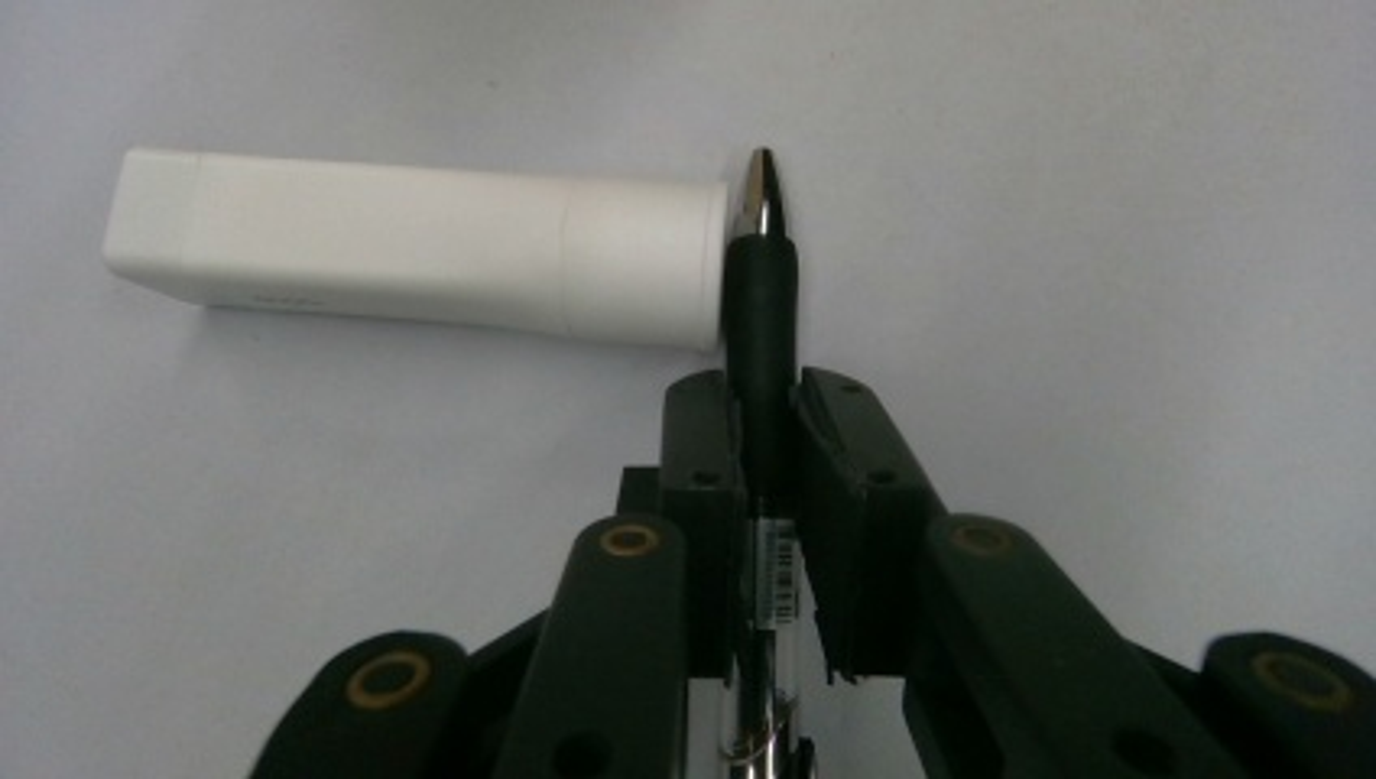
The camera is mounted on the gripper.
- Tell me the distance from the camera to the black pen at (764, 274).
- Roughly 9.2 centimetres.
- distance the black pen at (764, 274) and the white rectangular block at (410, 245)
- Roughly 4.9 centimetres.
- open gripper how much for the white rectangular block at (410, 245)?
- Roughly 2.2 centimetres.
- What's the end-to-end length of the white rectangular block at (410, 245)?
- Roughly 8.7 centimetres.
